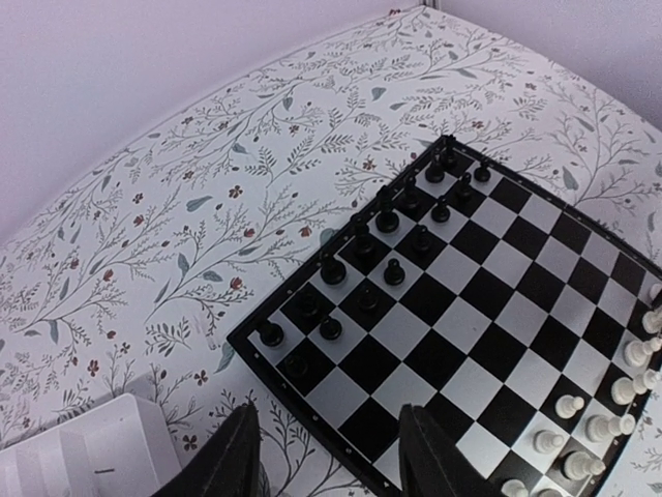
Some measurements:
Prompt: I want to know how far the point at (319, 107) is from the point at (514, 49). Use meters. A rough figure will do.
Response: 0.33 meters

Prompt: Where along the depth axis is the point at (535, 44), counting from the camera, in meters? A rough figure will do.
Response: 0.46 meters

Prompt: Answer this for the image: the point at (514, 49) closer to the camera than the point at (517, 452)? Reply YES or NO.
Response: NO

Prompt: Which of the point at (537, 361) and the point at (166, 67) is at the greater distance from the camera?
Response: the point at (166, 67)

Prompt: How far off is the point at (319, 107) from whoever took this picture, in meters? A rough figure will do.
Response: 0.42 meters

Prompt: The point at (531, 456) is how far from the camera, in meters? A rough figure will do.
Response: 0.17 meters

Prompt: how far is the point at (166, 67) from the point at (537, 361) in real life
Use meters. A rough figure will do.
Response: 0.58 meters

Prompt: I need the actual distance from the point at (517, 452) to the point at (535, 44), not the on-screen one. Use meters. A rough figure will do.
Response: 0.59 meters

